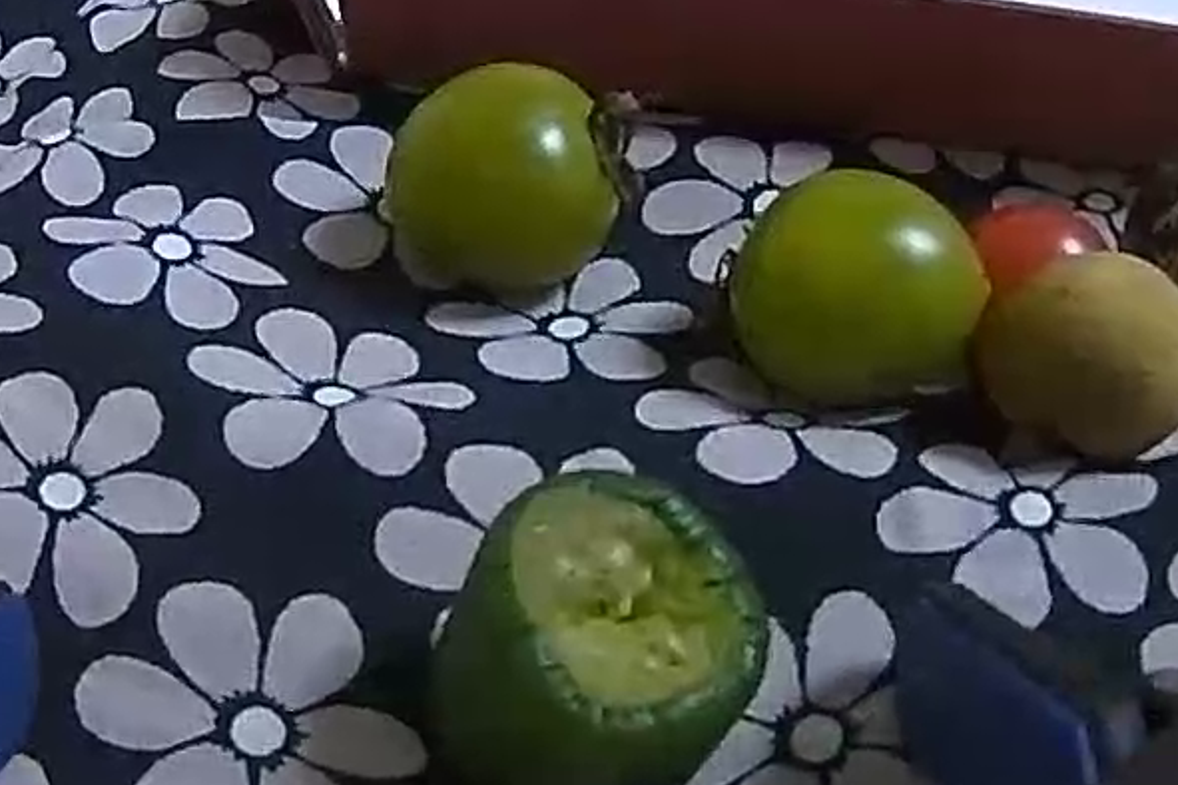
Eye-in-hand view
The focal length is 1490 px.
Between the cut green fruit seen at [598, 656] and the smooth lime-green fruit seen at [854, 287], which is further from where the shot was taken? The smooth lime-green fruit
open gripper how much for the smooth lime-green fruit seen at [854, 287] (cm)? Approximately 3.3 cm
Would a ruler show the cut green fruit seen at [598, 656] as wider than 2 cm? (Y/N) Y
